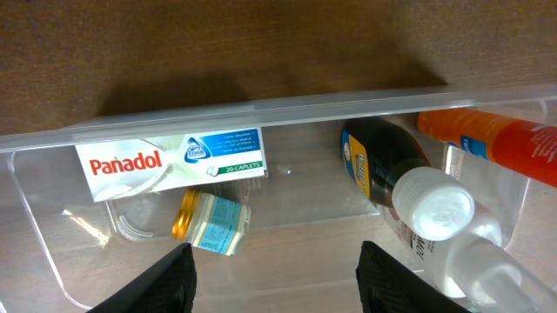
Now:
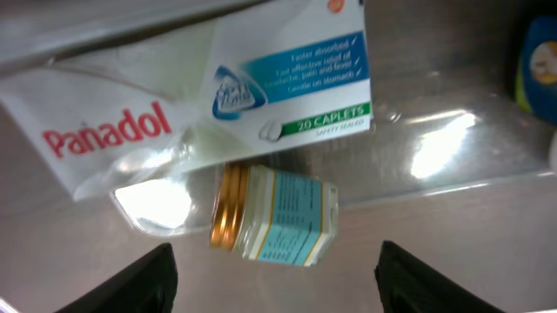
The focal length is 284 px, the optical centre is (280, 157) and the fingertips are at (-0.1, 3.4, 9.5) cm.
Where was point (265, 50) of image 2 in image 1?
[212, 133]
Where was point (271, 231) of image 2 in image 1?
[207, 227]
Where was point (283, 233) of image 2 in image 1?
[214, 229]
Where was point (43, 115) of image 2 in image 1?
[94, 151]
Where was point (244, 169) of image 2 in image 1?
[197, 193]
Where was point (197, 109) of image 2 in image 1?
[176, 156]
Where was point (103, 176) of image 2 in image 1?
[116, 188]
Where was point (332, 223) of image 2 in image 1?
[244, 230]
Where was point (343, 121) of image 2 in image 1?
[249, 169]
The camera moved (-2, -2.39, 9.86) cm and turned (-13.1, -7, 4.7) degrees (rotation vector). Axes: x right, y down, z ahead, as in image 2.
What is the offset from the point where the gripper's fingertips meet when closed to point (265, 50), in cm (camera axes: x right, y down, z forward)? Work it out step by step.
Match in image 1: (212, 133)
Lens distortion: small
With the camera's turn undone = (212, 133) rotated by (13.1, 7, -4.7) degrees = (241, 71)
Parallax in x = 241 − 265 = -24 px
Pixels from centre = 241 − 280 = -39 px
Depth = (focal length × move right − pixels from centre × move ahead) / parallax = (284 × (-2) − (-39) × 9.86) / (-24) = (-568 − (-384.54)) / (-24) = -183.46 / (-24) = 7.6 cm
Right of the camera = (x − centre x) × depth / focal length = (265 − 280) × 7.6 / 284 = -0.4 cm
Down from the camera = (y − centre y) × depth / focal length = (50 − 157) × 7.6 / 284 = -2.9 cm
From the fingertips = (right, down, depth) − fingertips = (-0.4, -2.9, 7.6) − (-0.1, 3.4, 9.5) = (-0.3, -6.3, -1.9) cm
Between the fingers? no
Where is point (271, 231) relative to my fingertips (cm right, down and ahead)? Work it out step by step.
Match in image 1: (207, 227)
Lens distortion: small
With the camera's turn undone = (207, 227) rotated by (13.1, 7, -4.7) degrees = (248, 164)
Parallax in y = 164 − 231 = -67 px
Pixels from centre = 164 − 157 = 7 px
Depth = (focal length × move down − pixels from centre × move ahead) / parallax = (284 × (-2.39) − 7 × 9.86) / (-67) = (-678.76 − 69.02) / (-67) = -747.78 / (-67) = 11.2 cm
Right of the camera = (x − centre x) × depth / focal length = (271 − 280) × 11.2 / 284 = -0.4 cm
Down from the camera = (y − centre y) × depth / focal length = (231 − 157) × 11.2 / 284 = 2.9 cm
From the fingertips = (right, down, depth) − fingertips = (-0.4, 2.9, 11.2) − (-0.1, 3.4, 9.5) = (-0.3, -0.5, 1.7) cm
Between the fingers? no
